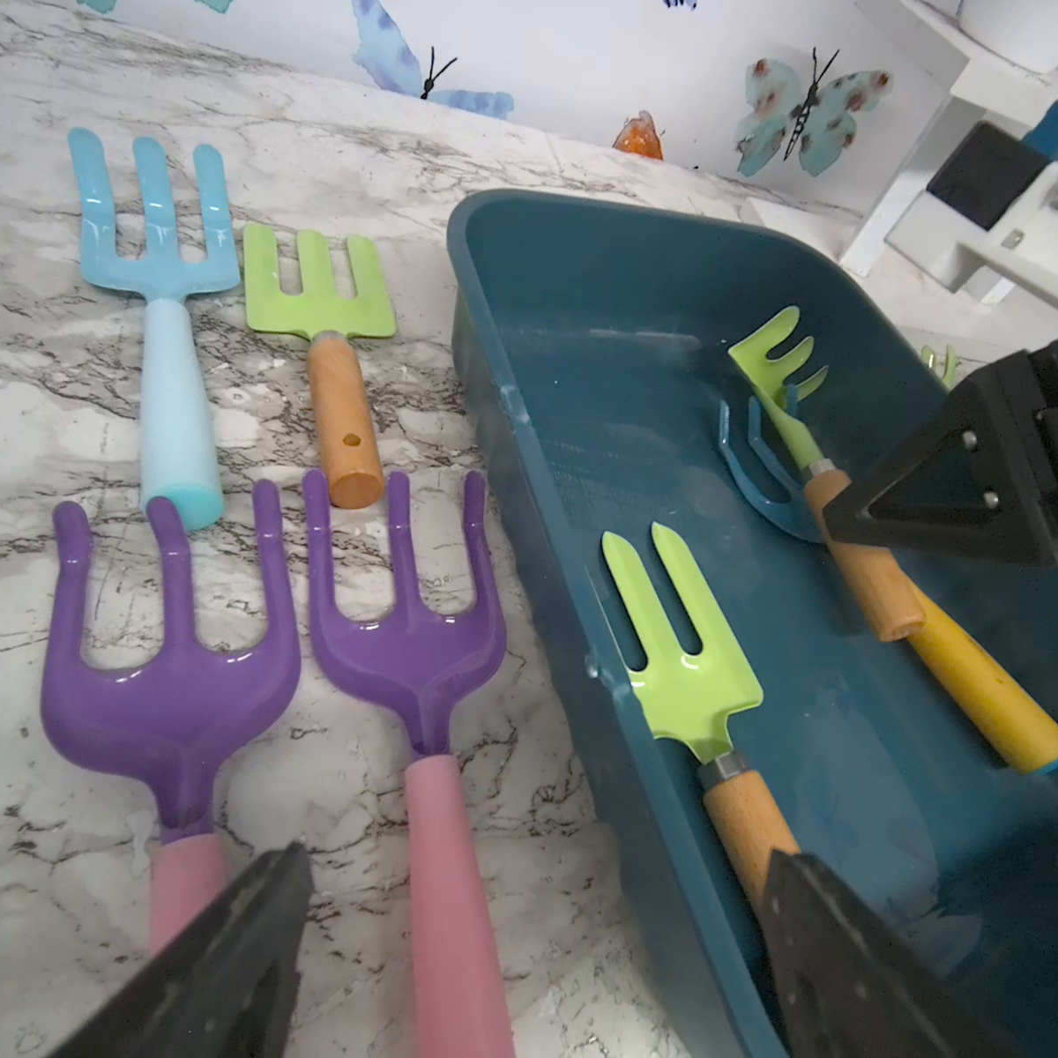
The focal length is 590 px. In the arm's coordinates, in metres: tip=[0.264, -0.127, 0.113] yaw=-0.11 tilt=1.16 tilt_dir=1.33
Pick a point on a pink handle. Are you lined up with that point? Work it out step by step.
Pink handle: pixel (457, 915)
Going straight down, the gripper lands at: (443, 939)
Error right in the picture ≈ 0.003 m
Error up in the picture ≈ 0.005 m
Picture right, in the arm's axes = (cos(yaw), sin(yaw)) = (cos(-0.11), sin(-0.11)) = (0.994, -0.110)
Picture up, in the arm's axes = (-sin(yaw), cos(yaw)) = (0.110, 0.994)
Move = error right * picture right + error up * picture up = 0.003 * (0.994, -0.110) + 0.005 * (0.110, 0.994) = (0.004, 0.005) m
Target = tip + move = (0.264, -0.127) + (0.004, 0.005) = (0.268, -0.122) m
Length of the move = sqrt(0.004^2 + 0.005^2) = 0.006 m
Lined up (within 0.02 m)? 0.006 < 0.02, so yes
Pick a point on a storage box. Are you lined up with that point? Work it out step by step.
Storage box: pixel (594, 365)
Going straight down, the gripper lands at: (443, 939)
Error right in the picture ≈ 0.061 m
Error up in the picture ≈ 0.258 m
Picture right, in the arm's axes = (cos(yaw), sin(yaw)) = (cos(-0.11), sin(-0.11)) = (0.994, -0.110)
Picture up, in the arm's axes = (-sin(yaw), cos(yaw)) = (0.110, 0.994)
Move = error right * picture right + error up * picture up = 0.061 * (0.994, -0.110) + 0.258 * (0.110, 0.994) = (0.089, 0.250) m
Target = tip + move = (0.264, -0.127) + (0.089, 0.250) = (0.353, 0.123) m
Length of the move = sqrt(0.089^2 + 0.250^2) = 0.265 m
Lined up (within 0.02 m)? 0.265 >= 0.02, so no
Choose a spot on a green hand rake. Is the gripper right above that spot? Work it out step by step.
Green hand rake: pixel (774, 353)
Going straight down, the gripper lands at: (443, 939)
Error right in the picture ≈ 0.168 m
Error up in the picture ≈ 0.280 m
Picture right, in the arm's axes = (cos(yaw), sin(yaw)) = (cos(-0.11), sin(-0.11)) = (0.994, -0.110)
Picture up, in the arm's axes = (-sin(yaw), cos(yaw)) = (0.110, 0.994)
Move = error right * picture right + error up * picture up = 0.168 * (0.994, -0.110) + 0.280 * (0.110, 0.994) = (0.198, 0.260) m
Target = tip + move = (0.264, -0.127) + (0.198, 0.260) = (0.462, 0.133) m
Length of the move = sqrt(0.198^2 + 0.260^2) = 0.327 m
Lined up (within 0.02 m)? 0.327 >= 0.02, so no
